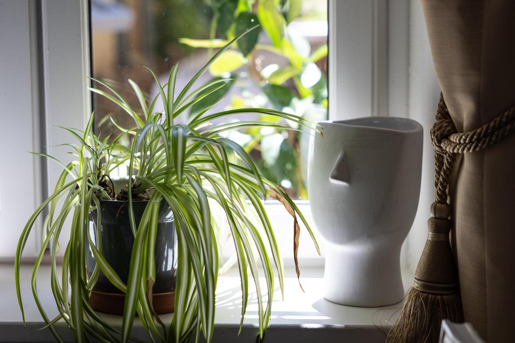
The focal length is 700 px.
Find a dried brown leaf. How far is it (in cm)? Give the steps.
Location: (295, 227)
Endpoints: (278, 185), (303, 291)
Apparent size = √((303 − 278)² + (291 − 185)²) = 109 px
Actual size ≈ 11.7 cm
Depth = focal length × actual size ÷ apparent size = 700 × 11.7 ÷ 109 = 75.1 cm
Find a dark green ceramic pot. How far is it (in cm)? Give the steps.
Location: (122, 254)
Endpoints: (124, 202), (157, 312)
Apparent size = √((157 − 124)² + (312 − 202)²) = 115 px
Actual size ≈ 12.4 cm
Depth = focal length × actual size ÷ apparent size = 700 × 12.4 ÷ 115 = 75.5 cm
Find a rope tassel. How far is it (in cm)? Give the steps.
Location: (433, 257)
Endpoints: (425, 342), (441, 97)
Apparent size = √((441 − 425)² + (342 − 97)²) = 246 px
Actual size ≈ 24.7 cm
Depth = focal length × actual size ÷ apparent size = 700 × 24.7 ÷ 246 = 70.3 cm
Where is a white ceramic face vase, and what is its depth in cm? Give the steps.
Location: (364, 205)
Endpoints: (360, 305), (369, 117)
Apparent size = √((369 − 360)² + (305 − 117)²) = 188 px
Actual size ≈ 20.5 cm
Depth = focal length × actual size ÷ apparent size = 700 × 20.5 ÷ 188 = 76.3 cm
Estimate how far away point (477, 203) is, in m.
0.66
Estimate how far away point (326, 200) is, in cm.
76.5
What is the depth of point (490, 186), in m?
0.65
